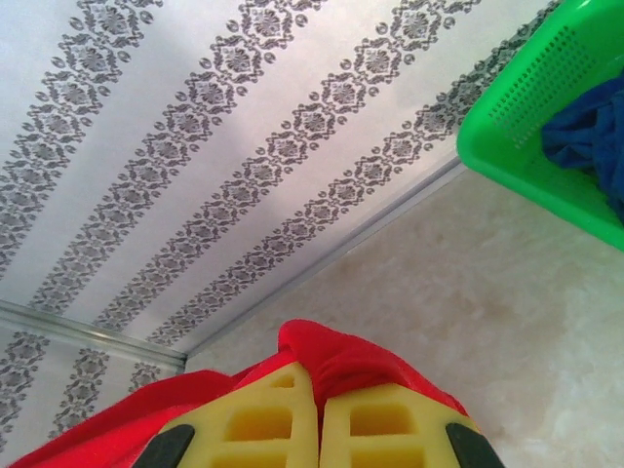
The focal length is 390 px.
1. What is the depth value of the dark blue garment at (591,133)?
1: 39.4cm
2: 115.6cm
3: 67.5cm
1
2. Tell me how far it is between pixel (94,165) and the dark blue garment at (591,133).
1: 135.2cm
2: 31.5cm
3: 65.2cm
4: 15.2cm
3
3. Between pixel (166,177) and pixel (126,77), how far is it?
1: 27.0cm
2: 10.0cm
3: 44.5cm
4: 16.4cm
4
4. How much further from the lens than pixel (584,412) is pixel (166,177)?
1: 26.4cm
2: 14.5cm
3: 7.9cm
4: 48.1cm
1
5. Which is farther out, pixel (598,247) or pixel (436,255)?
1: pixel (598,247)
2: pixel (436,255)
2
